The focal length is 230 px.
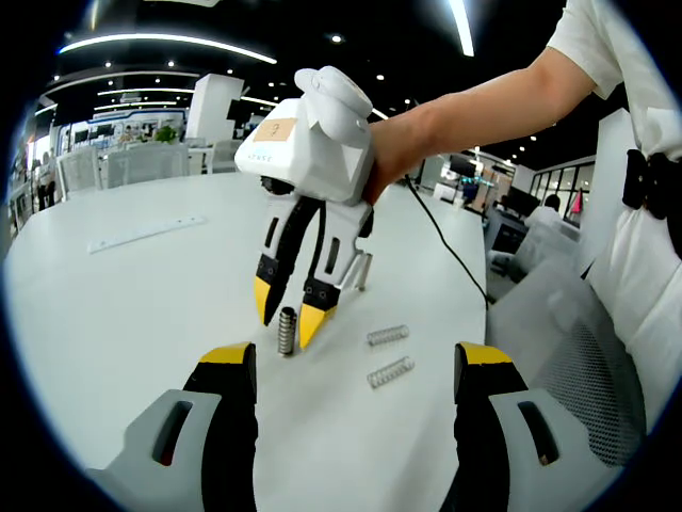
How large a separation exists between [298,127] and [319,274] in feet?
0.337

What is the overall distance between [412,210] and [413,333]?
0.817 m

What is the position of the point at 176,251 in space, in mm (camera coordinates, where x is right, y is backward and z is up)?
(-298, -303, -2)

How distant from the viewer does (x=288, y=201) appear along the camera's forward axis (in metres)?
0.171

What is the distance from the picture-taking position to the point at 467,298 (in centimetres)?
38.5

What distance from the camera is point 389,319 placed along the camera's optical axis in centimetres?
29.2

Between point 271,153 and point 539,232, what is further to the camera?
point 539,232

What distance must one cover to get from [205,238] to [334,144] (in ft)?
1.208

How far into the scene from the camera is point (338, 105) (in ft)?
0.306

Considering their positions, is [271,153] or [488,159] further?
[488,159]

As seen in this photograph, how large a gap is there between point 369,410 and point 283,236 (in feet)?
0.556

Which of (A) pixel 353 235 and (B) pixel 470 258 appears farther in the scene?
(B) pixel 470 258

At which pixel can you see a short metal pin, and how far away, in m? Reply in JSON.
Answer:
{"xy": [286, 332], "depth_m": 0.186}

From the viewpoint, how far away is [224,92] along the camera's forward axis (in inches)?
155.51

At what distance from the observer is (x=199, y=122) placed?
385.4cm

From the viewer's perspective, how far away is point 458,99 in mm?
157

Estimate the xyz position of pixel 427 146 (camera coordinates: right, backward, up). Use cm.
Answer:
(6.7, -17.3, 8.9)

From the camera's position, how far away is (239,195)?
2.148 feet
